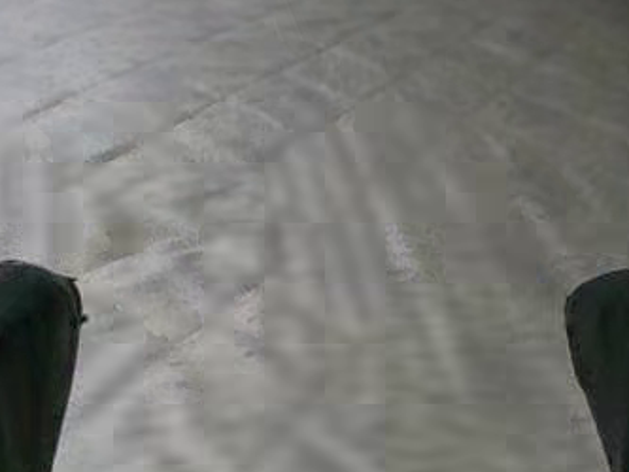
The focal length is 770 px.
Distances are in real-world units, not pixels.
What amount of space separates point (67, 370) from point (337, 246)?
0.530 m

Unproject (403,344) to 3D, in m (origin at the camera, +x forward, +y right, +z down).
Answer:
(0.556, 0.063, 0.079)

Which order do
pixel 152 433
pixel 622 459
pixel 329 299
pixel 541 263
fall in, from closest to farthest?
pixel 622 459
pixel 152 433
pixel 329 299
pixel 541 263

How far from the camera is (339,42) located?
2.968ft

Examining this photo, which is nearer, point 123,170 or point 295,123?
point 123,170

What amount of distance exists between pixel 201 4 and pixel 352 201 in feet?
1.259

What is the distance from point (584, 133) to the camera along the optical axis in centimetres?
84.8

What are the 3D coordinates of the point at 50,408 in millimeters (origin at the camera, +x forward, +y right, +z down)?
(90, -32, 21)

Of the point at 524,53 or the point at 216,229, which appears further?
the point at 524,53

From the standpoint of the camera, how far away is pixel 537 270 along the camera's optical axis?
64.8 cm

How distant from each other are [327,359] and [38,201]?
0.867ft

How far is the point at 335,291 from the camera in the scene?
1.915 feet

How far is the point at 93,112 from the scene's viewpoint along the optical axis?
2.313 ft

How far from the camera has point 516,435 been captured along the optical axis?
51.3cm

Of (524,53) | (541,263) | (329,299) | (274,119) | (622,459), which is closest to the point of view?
(622,459)

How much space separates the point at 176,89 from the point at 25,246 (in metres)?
0.265

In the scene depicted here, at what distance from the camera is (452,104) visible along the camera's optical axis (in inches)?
33.08

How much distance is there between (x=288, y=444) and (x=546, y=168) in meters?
0.439

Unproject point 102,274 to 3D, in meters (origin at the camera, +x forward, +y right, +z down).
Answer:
(0.552, -0.155, 0.029)

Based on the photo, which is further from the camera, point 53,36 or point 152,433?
point 53,36

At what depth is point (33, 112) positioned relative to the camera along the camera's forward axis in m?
0.687

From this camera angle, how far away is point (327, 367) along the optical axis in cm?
52.5

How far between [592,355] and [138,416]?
40.3 cm
